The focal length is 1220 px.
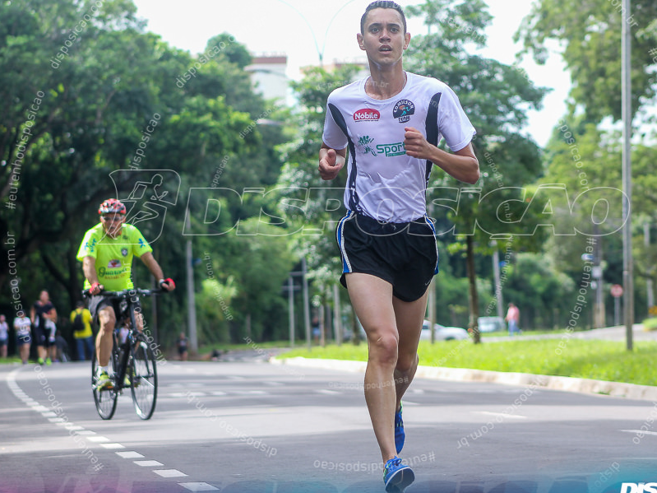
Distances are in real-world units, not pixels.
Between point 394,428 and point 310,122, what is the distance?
22.1m

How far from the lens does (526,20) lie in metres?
36.4

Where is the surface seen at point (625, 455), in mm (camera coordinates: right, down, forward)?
(1894, 1333, 7739)

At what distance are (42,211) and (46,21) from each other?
8504mm

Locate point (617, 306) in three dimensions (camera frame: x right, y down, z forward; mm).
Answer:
(16379, 3408, 68787)

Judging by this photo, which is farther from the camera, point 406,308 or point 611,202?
point 611,202

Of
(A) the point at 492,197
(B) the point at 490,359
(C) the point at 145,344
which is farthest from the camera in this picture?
(A) the point at 492,197

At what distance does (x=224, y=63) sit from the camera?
6988 centimetres

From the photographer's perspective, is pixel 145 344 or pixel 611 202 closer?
pixel 145 344

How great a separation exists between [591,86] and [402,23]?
3050 cm

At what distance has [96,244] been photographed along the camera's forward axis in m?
11.2

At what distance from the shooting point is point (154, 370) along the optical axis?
433 inches

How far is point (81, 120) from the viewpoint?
36.2 m

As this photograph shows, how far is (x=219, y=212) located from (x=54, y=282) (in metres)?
7.41

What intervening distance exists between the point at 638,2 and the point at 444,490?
93.0 ft

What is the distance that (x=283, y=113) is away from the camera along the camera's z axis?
29084 mm

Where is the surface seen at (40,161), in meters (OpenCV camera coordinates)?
(-9.24, -2.72, 39.30)

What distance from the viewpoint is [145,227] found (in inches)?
1644

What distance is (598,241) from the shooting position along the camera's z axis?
73131 millimetres

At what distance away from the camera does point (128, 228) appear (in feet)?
36.6

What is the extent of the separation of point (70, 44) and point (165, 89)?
20.7 feet

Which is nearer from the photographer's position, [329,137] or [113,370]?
[329,137]

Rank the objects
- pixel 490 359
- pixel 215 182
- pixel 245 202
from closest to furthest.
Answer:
pixel 490 359, pixel 215 182, pixel 245 202
